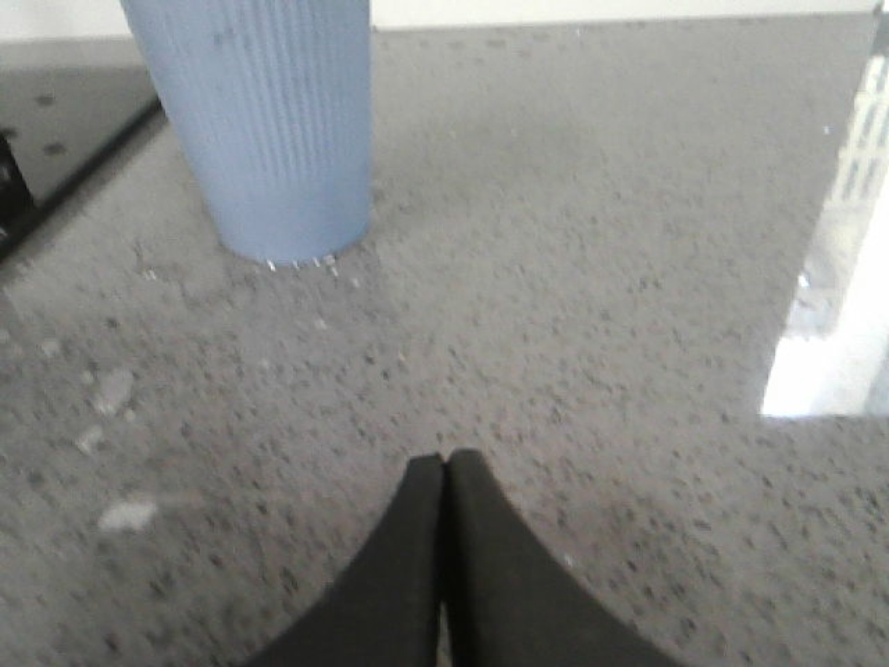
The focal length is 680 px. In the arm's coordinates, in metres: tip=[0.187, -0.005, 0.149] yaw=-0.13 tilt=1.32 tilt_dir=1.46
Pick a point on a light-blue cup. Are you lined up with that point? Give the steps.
Light-blue cup: at (264, 79)
Where the gripper would land if it went straight down: (466, 617)
Error right in the image ≈ -0.049 m
Error up in the image ≈ 0.125 m
Image right, in the arm's axes = (cos(yaw), sin(yaw)) = (cos(-0.13), sin(-0.13)) = (0.992, -0.130)
Image up, in the arm's axes = (-sin(yaw), cos(yaw)) = (0.130, 0.992)
Move = error right × image right + error up × image up = -0.049 × (0.992, -0.130) + 0.125 × (0.130, 0.992) = (-0.032, 0.130) m
New position = tip + move = (0.187, -0.005) + (-0.032, 0.130) = (0.155, 0.125) m
Distance to move = √((-0.032)² + 0.130²) = 0.134 m
Lined up (within 0.02 m)? 0.134 ≥ 0.02, so no
